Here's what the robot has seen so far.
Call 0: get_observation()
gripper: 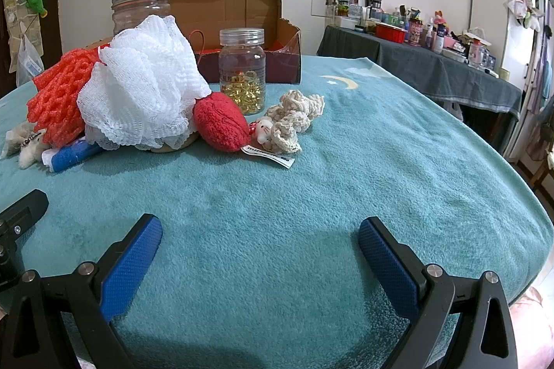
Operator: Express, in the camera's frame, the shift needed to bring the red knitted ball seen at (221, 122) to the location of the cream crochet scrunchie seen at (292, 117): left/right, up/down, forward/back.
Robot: Right by 4.5 centimetres, up by 0.4 centimetres, forward by 0.7 centimetres
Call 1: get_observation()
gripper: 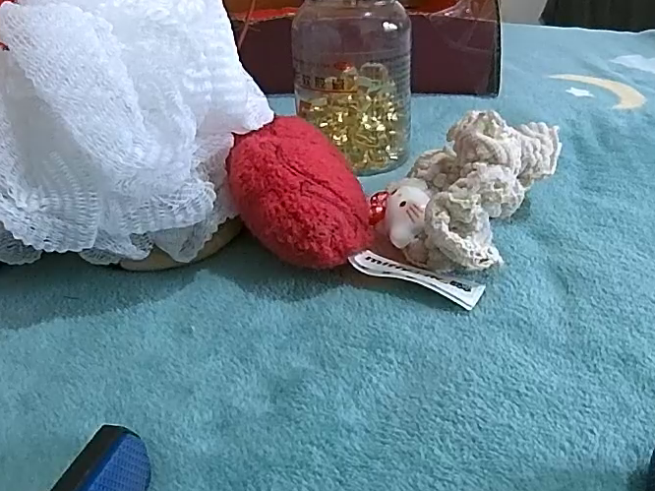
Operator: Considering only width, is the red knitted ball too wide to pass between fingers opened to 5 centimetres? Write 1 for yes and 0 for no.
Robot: 0
